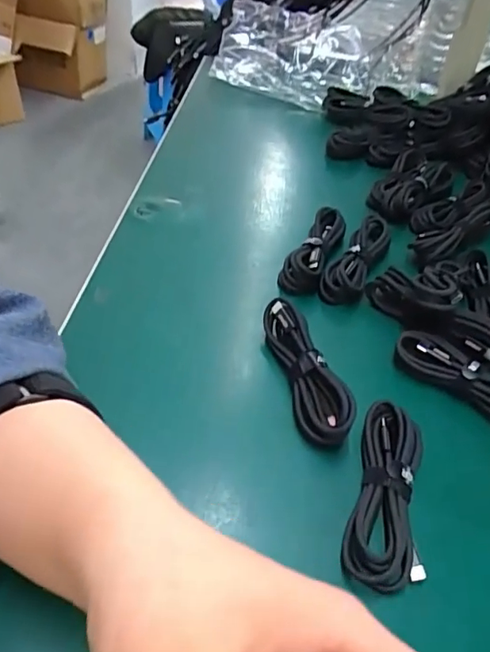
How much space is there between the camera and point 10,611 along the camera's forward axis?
22.0 cm

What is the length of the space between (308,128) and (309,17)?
0.778ft

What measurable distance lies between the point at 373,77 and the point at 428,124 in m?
0.185

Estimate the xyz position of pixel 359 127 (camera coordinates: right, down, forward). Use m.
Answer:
(0.139, -0.236, 0.648)

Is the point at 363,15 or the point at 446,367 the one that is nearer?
the point at 446,367

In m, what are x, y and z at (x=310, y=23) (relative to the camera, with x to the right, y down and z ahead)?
(0.100, -0.451, 0.832)

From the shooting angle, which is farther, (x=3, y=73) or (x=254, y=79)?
(x=3, y=73)

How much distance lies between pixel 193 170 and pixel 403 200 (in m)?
0.211

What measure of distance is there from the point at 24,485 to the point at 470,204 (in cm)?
48.7

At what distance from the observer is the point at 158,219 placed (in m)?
0.479

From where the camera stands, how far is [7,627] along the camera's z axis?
218 mm

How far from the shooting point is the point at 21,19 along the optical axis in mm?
2328

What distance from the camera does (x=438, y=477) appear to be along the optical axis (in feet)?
1.142

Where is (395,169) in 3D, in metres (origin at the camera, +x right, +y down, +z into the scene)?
(0.163, -0.166, 0.575)

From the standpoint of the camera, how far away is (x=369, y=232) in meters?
0.475

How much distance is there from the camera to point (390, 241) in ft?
1.544

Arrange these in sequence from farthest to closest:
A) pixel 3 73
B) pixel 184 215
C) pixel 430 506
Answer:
pixel 3 73
pixel 184 215
pixel 430 506

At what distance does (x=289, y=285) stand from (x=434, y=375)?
0.135m

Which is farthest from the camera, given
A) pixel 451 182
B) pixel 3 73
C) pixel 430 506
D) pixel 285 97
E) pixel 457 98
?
pixel 3 73

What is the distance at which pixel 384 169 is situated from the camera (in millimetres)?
595

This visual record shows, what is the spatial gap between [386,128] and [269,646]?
0.616 meters

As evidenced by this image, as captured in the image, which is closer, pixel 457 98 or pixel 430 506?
pixel 430 506

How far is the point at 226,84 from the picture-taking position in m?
0.715
